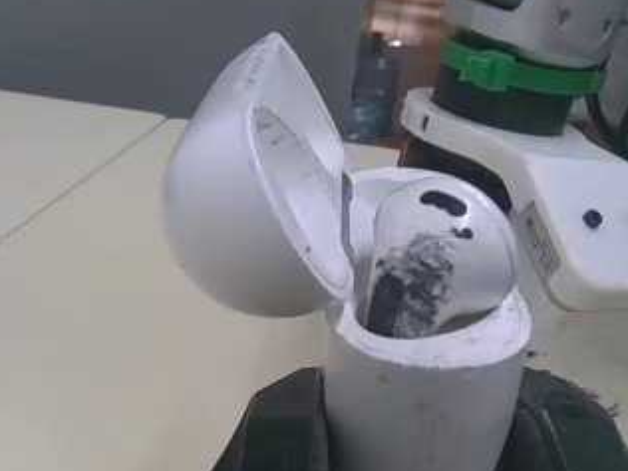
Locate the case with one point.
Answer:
(422, 426)
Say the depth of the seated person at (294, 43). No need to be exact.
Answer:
I don't see a seated person.
